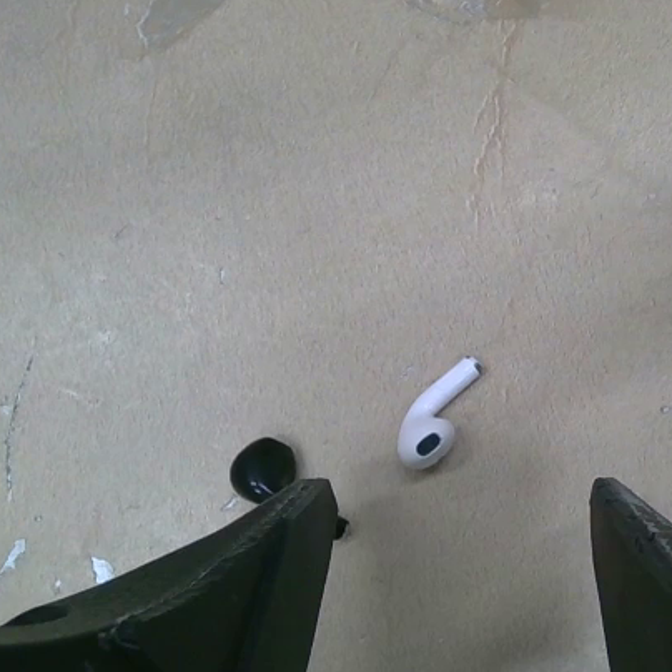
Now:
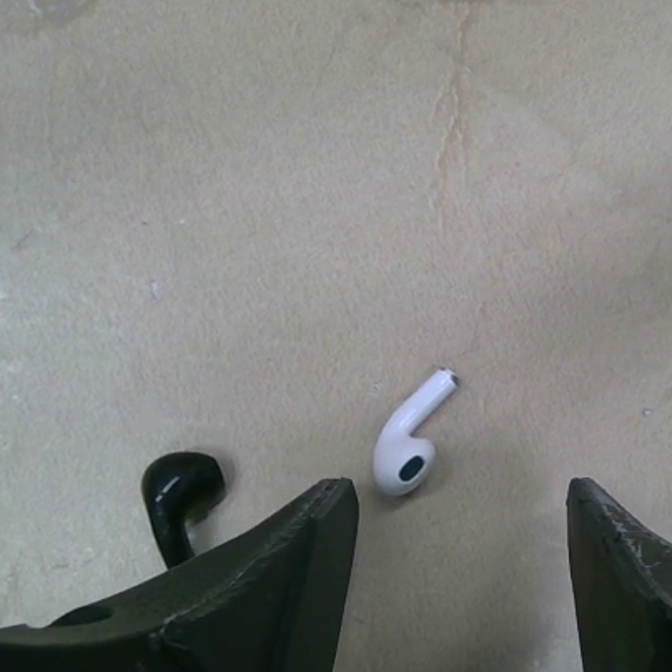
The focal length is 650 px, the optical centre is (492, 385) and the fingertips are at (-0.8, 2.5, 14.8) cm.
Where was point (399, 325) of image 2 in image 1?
[432, 316]
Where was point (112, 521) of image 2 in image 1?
[176, 473]
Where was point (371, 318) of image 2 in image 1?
[407, 308]
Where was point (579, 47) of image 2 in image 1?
[619, 58]
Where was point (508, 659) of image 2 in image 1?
[516, 628]
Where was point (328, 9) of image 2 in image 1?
[386, 29]
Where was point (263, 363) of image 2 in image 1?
[309, 344]
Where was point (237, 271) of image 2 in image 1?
[292, 262]
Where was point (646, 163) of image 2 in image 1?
out of view
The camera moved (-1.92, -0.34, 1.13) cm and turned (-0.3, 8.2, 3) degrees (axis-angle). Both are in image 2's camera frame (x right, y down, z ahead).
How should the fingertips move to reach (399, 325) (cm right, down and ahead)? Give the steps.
In image 1: (432, 316)
Lens distortion: small
Corrected for the turn = (432, 316) rotated by (0.3, -8.2, -3) degrees = (332, 317)
Parallax in x = 332 - 399 = -67 px
Pixels from centre = 332 - 492 = -160 px
Depth = (focal length * move right - pixels from centre * move ahead) / parallax = (650 * (-1.92) - (-160) * 1.13) / (-67) = (-1248 - (-180.8)) / (-67) = -1067.2 / (-67) = 15.9 cm
Right of the camera = (x - centre x) * depth / focal length = (399 - 492) * 15.9 / 650 = -2.3 cm
Down from the camera = (y - centre y) * depth / focal length = (325 - 385) * 15.9 / 650 = -1.5 cm
Offset = (right, down, depth) - fingertips = (-2.3, -1.5, 15.9) - (-0.8, 2.5, 14.8) = (-1.5, -4.0, 1.1) cm
Between the fingers? no
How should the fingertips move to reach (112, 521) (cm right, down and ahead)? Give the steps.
In image 1: (176, 473)
Lens distortion: small
Corrected for the turn = (176, 473) rotated by (0.3, -8.2, -3) degrees = (57, 497)
Parallax in x = 57 - 112 = -55 px
Pixels from centre = 57 - 492 = -435 px
Depth = (focal length * move right - pixels from centre * move ahead) / parallax = (650 * (-1.92) - (-435) * 1.13) / (-55) = (-1248 - (-491.55)) / (-55) = -756.45 / (-55) = 13.8 cm
Right of the camera = (x - centre x) * depth / focal length = (112 - 492) * 13.8 / 650 = -8.1 cm
Down from the camera = (y - centre y) * depth / focal length = (521 - 385) * 13.8 / 650 = 2.9 cm
Offset = (right, down, depth) - fingertips = (-8.1, 2.9, 13.8) - (-0.8, 2.5, 14.8) = (-7.3, 0.4, -1.0) cm
Between the fingers? no
